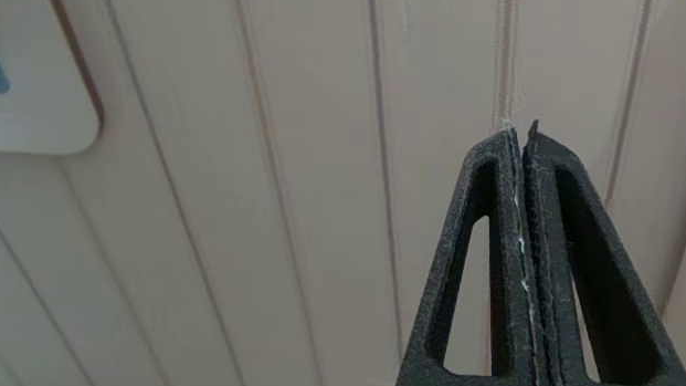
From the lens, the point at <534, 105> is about 630 millimeters away.
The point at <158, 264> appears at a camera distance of 857 millimeters.
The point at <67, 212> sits 823 millimeters from the camera.
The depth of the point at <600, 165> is 661 millimeters.
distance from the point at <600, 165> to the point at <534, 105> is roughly 95 millimeters
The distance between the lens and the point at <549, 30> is 580 millimeters.
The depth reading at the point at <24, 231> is 854 millimeters.
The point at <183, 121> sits 712 millimeters from the camera.
